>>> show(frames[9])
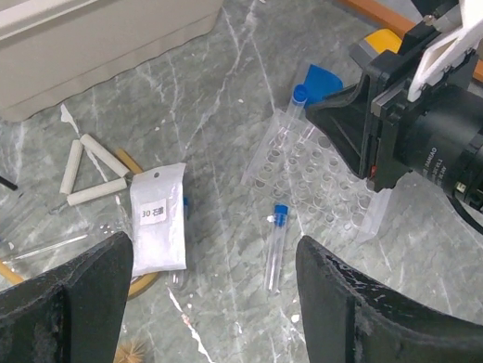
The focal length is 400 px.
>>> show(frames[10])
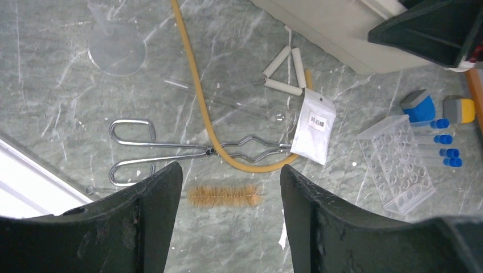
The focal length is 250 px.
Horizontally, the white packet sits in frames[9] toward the left.
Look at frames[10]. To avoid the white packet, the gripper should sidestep left.
